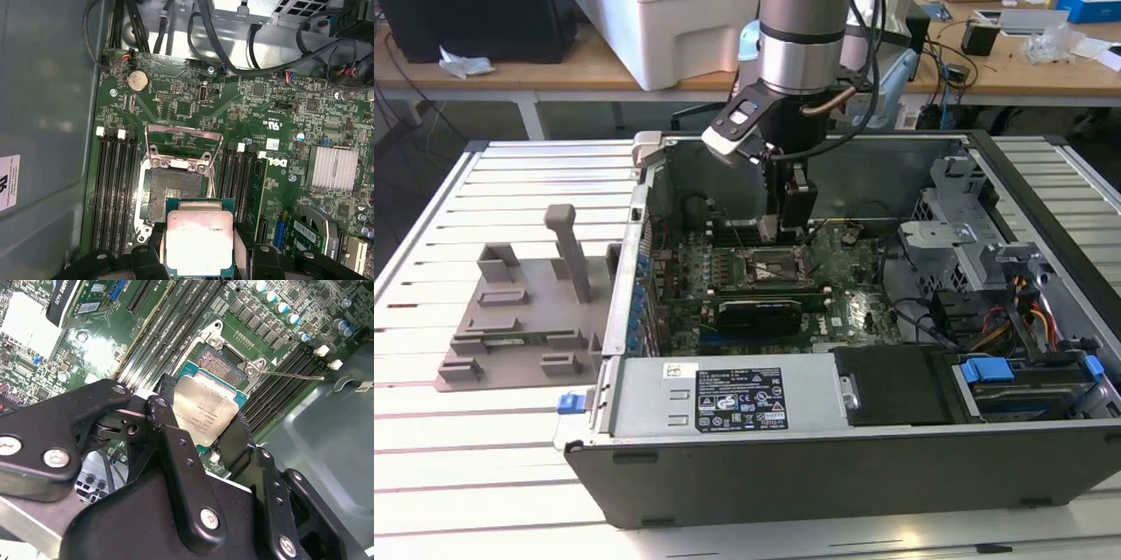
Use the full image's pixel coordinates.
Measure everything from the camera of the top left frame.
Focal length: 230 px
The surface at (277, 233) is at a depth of 241 mm.
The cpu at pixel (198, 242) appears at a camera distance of 148 mm.
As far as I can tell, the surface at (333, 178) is 235 mm from the camera.
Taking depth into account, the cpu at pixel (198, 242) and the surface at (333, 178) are 170 mm apart.
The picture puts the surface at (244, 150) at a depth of 230 mm.
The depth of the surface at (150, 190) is 238 mm.
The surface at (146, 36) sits 246 mm from the camera.
